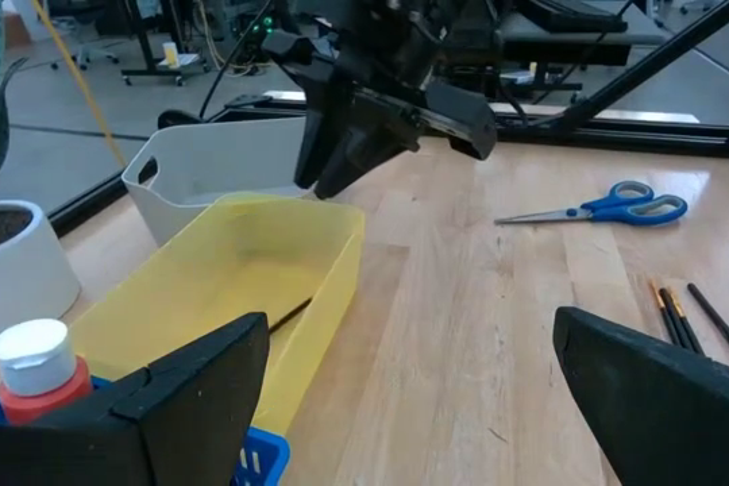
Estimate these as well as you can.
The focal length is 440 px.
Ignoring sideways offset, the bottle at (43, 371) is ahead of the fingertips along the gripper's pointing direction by 53 mm.
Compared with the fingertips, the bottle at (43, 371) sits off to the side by 145 mm to the left.
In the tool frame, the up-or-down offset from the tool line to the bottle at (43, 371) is 54 mm down.
